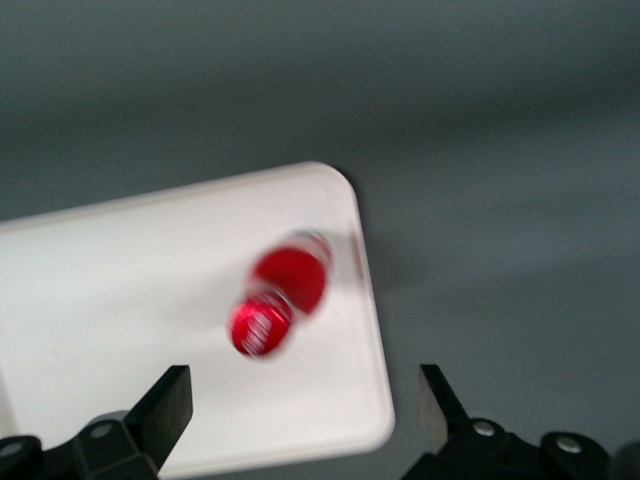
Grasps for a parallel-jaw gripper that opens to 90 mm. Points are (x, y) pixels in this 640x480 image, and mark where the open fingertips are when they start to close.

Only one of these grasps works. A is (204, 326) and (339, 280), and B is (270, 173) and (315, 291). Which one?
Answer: A

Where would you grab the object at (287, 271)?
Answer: [[255, 247], [307, 358]]

